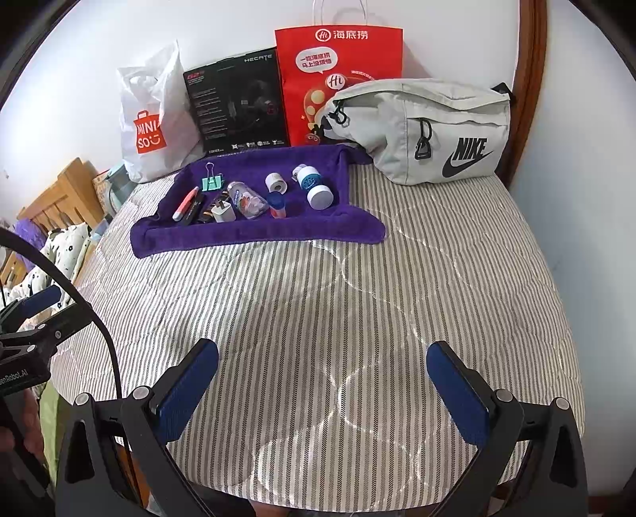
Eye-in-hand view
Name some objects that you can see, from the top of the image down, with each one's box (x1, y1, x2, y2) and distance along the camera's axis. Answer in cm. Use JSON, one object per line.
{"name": "black headphone box", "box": [184, 47, 289, 155], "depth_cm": 40.4}
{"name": "white Nike waist bag", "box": [315, 79, 510, 185], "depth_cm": 30.7}
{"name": "purple towel", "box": [130, 144, 385, 258], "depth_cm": 32.1}
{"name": "teal binder clip", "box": [202, 162, 223, 192], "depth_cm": 40.9}
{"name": "white tape roll", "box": [265, 173, 287, 194], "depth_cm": 36.3}
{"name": "clear plastic bottle", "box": [227, 181, 268, 219], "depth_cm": 33.6}
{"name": "pink pen", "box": [173, 187, 199, 222], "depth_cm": 37.9}

